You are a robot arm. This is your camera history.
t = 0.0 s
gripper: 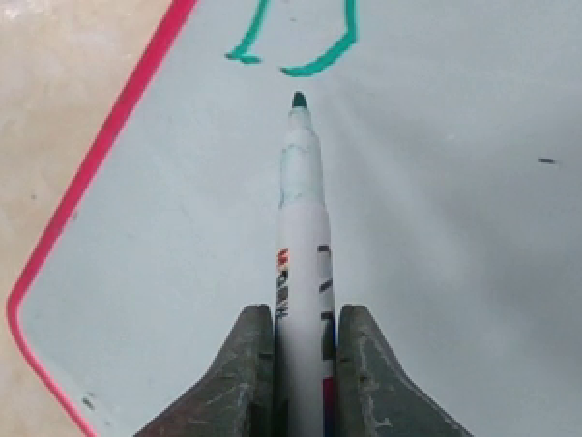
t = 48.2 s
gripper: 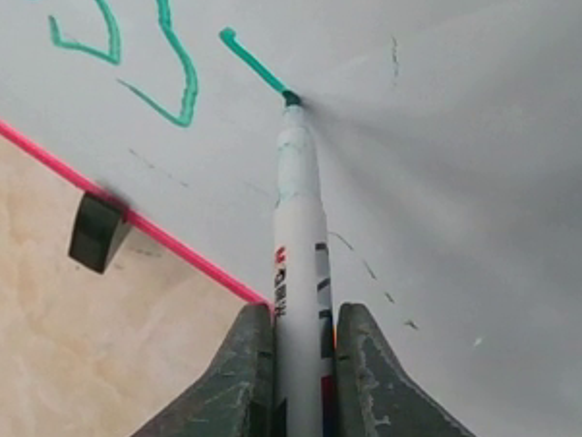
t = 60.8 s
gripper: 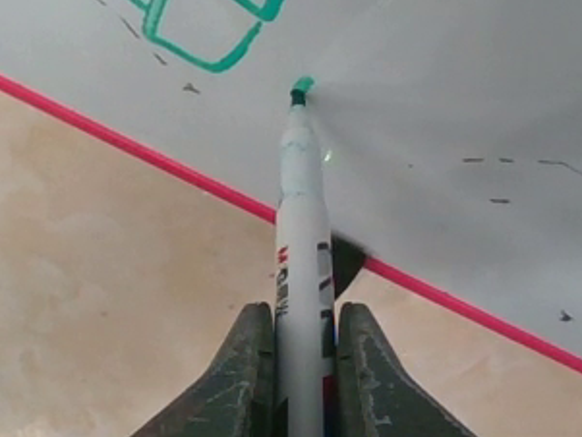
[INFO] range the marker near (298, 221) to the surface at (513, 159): 5.3 centimeters.
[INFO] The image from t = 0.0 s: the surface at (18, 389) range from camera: 38.4 centimeters.
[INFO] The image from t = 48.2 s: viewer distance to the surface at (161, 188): 24.3 centimeters.
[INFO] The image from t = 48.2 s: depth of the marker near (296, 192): 15.7 centimeters.
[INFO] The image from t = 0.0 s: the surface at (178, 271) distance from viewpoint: 26.2 centimeters.
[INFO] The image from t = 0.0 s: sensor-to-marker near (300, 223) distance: 15.1 centimeters.
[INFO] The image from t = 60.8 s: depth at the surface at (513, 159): 17.4 centimeters.
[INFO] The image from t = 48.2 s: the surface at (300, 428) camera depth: 10.0 centimeters.
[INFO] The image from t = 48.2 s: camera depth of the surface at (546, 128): 15.1 centimeters.
